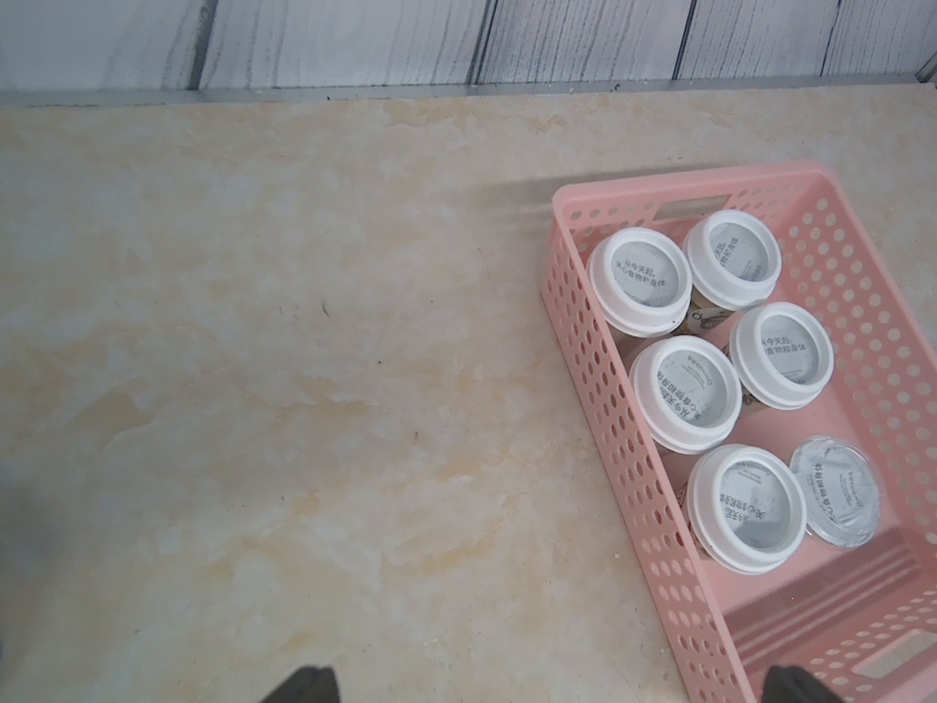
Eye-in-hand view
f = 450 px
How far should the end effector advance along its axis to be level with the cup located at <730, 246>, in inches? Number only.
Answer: 10.9
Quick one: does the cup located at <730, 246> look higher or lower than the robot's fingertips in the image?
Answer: higher
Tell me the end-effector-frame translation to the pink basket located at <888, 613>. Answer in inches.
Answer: right: 10.0, down: 7.0, forward: 6.6
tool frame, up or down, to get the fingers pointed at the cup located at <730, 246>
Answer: up
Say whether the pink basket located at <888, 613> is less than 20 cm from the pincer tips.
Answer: no
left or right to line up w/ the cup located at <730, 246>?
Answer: right
